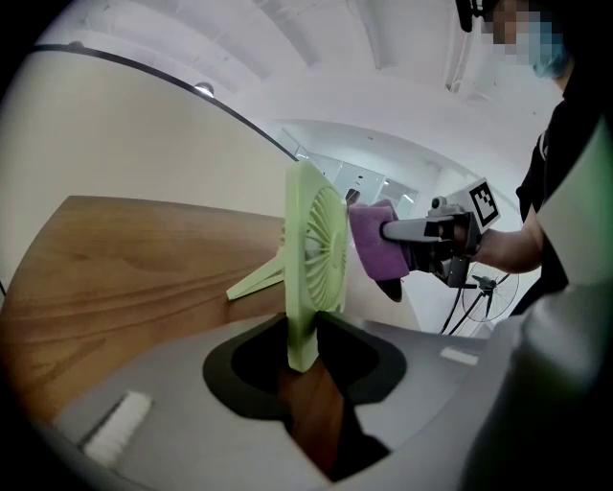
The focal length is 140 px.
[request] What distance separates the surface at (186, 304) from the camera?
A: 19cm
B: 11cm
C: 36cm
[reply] B
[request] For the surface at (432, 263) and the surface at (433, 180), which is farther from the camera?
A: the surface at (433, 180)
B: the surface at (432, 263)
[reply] A
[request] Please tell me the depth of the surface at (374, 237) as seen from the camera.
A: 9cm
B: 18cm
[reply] B
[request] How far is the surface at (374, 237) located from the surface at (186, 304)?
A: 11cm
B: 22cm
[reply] B
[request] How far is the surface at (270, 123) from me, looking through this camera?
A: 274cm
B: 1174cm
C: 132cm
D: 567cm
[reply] A
